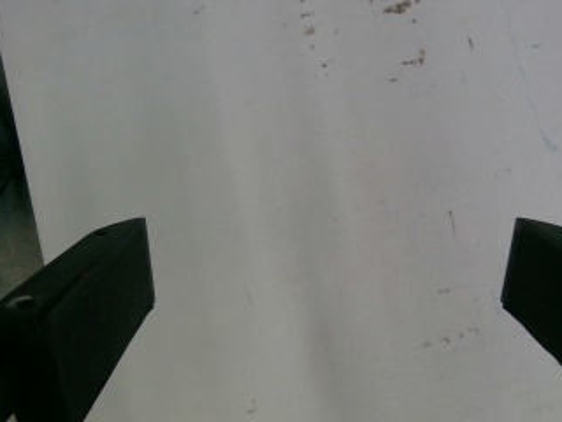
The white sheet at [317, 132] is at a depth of 0.223 m.
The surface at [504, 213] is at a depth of 0.216 m.
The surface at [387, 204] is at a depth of 0.219 m.
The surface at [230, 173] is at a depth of 0.224 m.
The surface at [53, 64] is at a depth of 0.232 m.
